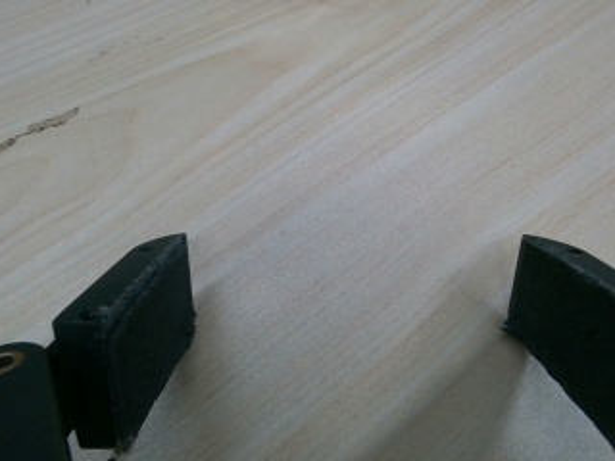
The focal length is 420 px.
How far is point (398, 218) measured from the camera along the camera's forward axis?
0.12m

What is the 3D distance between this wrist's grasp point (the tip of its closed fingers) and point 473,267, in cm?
3.5

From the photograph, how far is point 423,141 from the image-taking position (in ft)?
0.45

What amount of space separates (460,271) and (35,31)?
178 millimetres

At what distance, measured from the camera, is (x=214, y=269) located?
4.61 inches

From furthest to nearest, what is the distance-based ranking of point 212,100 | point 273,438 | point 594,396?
1. point 212,100
2. point 273,438
3. point 594,396

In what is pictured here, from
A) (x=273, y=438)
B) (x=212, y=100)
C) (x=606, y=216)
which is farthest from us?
(x=212, y=100)

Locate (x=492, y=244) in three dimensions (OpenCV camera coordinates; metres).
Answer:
(0.054, 0.004, 0.120)

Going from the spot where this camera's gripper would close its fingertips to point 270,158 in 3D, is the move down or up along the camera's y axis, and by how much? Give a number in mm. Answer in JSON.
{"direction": "up", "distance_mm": 31}

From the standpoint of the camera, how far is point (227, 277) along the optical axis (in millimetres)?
116

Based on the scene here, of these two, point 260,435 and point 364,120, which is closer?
point 260,435

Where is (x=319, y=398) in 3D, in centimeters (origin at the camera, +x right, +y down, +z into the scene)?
(0.3, 4.1, 10.2)

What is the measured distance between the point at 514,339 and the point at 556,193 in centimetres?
5.0

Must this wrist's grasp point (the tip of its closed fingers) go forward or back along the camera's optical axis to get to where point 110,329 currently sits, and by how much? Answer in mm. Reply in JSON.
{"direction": "back", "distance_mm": 51}

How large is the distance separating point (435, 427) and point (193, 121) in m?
0.12

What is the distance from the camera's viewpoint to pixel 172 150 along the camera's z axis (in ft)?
0.44

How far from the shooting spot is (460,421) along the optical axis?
0.10 m

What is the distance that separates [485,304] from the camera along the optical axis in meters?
0.11

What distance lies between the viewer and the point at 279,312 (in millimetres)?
112

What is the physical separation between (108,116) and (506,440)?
152 mm

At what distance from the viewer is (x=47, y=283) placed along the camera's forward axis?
11.6 cm

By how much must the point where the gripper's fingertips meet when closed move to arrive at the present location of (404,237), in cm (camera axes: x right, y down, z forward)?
(1.6, -0.6, 0.8)

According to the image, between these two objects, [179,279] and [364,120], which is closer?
[179,279]

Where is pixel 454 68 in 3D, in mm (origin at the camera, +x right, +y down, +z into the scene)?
(54, -59, 151)

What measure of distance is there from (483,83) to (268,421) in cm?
13.1

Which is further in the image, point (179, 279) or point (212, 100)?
point (212, 100)

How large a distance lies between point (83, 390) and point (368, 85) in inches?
4.98
